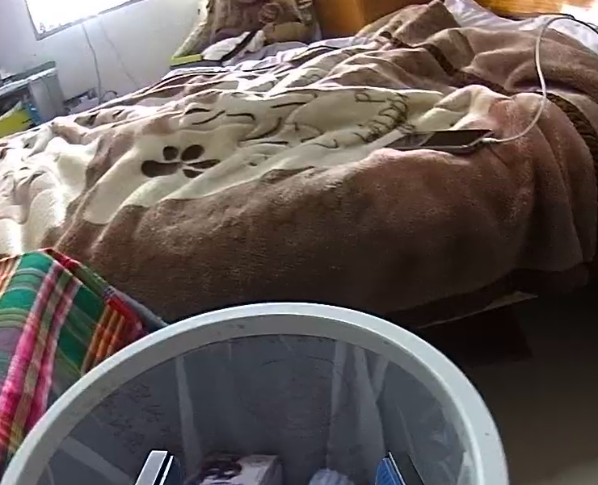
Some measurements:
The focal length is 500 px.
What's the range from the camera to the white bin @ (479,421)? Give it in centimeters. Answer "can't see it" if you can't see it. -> 18.5 cm
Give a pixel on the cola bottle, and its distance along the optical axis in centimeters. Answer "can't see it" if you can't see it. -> can't see it
